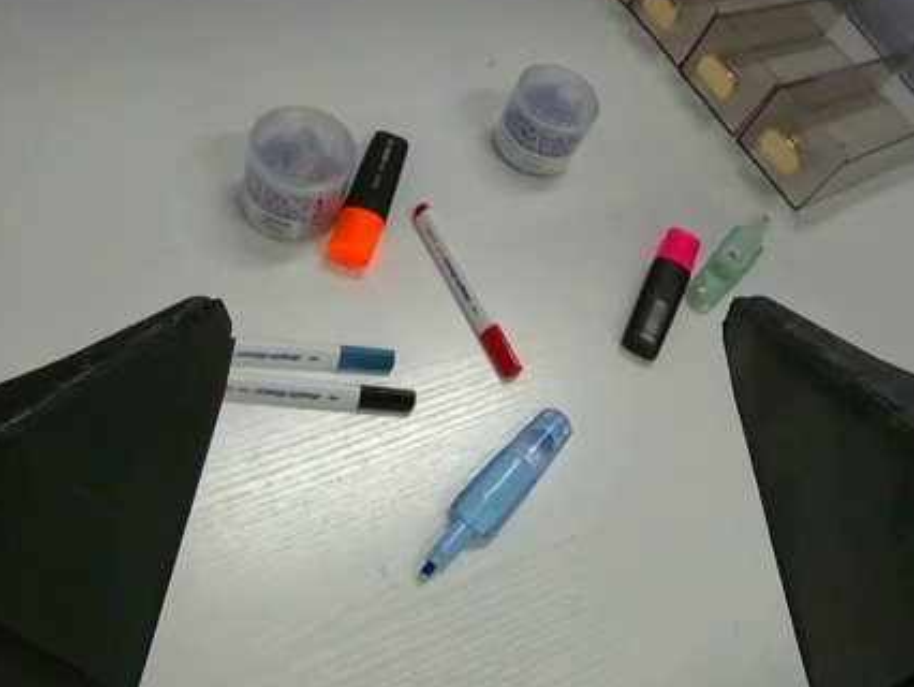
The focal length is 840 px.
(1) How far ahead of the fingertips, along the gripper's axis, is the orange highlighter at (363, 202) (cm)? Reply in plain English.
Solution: In the pointing direction, the distance still to close between the jaws and the orange highlighter at (363, 202) is 24.2 cm.
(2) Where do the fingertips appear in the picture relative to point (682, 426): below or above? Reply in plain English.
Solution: The fingertips appear above point (682, 426) in the picture.
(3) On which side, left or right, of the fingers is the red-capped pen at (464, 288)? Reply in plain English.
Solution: For alignment with the red-capped pen at (464, 288), the direction of travel is left.
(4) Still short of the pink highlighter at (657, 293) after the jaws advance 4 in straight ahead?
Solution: yes
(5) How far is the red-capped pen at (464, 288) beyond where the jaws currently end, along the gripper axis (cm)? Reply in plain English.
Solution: The approach-axis offset between the TCP and the red-capped pen at (464, 288) is 20.3 cm.
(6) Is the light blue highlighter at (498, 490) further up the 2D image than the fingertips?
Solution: No.
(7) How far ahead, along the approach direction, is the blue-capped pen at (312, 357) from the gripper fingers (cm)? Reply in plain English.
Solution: Depth-wise, along the approach, the blue-capped pen at (312, 357) lies in front of the fingers by 13.8 cm.
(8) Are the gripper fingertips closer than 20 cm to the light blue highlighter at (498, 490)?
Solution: no
